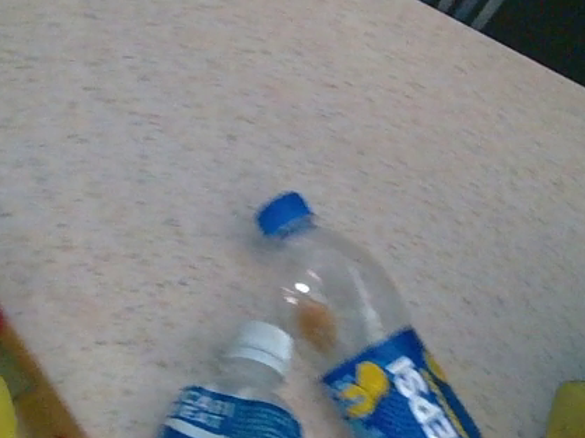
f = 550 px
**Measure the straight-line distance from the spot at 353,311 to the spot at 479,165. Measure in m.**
0.208 m

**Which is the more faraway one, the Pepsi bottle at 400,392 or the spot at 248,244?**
The spot at 248,244

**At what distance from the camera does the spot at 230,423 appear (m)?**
0.226 m

